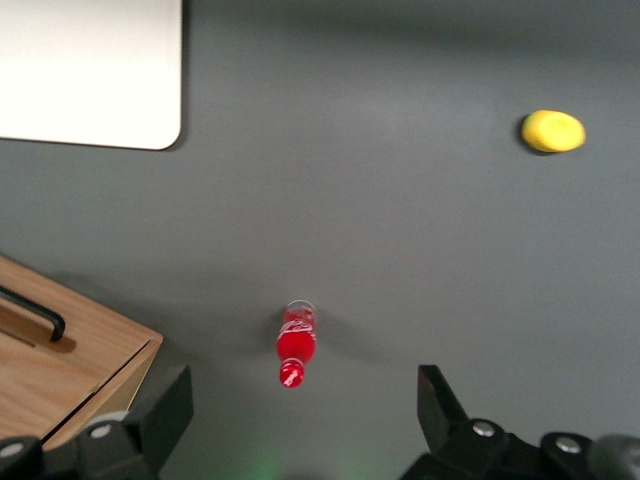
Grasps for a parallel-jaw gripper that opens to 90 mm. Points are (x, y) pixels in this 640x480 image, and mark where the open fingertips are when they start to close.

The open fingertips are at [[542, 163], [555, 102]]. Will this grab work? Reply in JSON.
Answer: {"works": true}

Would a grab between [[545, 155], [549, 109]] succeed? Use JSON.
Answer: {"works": true}

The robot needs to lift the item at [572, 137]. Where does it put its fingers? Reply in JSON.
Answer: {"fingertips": [[544, 159], [556, 108]]}

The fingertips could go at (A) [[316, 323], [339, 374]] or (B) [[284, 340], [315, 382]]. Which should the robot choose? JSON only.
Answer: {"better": "B", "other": "misses"}

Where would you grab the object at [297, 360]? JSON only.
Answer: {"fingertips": [[269, 375], [315, 353]]}

